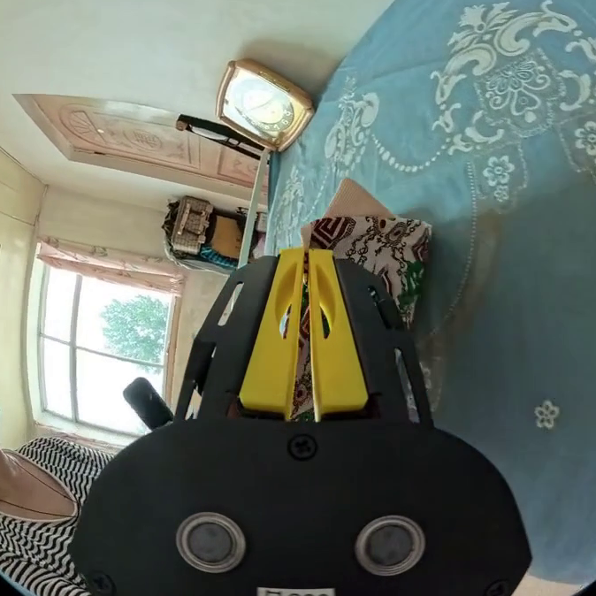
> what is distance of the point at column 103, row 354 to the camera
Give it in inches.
Its depth is about 110.5 inches.
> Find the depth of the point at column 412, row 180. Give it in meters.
The depth is 0.312 meters.
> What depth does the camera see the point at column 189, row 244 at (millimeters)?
2177 millimeters from the camera.
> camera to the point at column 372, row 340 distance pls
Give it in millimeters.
Depth: 77 millimeters.
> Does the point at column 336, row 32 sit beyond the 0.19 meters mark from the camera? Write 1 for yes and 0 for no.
1
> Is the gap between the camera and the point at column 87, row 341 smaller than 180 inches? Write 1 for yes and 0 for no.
1
